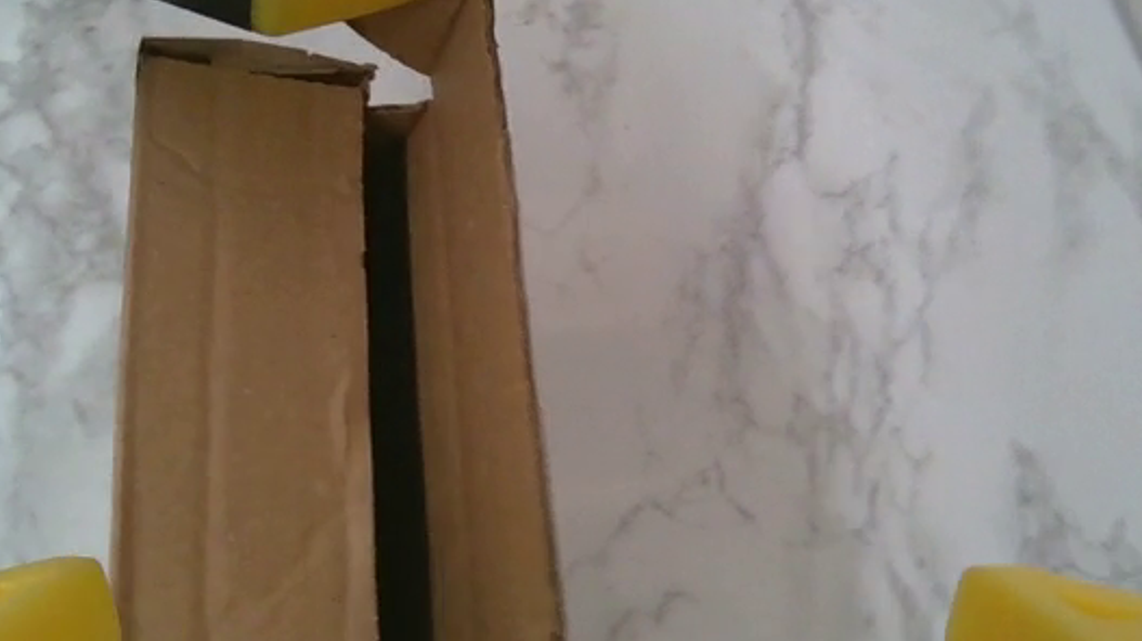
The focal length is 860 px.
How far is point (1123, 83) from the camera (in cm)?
49.0
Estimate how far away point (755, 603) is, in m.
0.338
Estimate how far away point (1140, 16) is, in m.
0.516
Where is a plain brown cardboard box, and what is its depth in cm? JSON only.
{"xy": [271, 176], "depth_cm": 16.3}
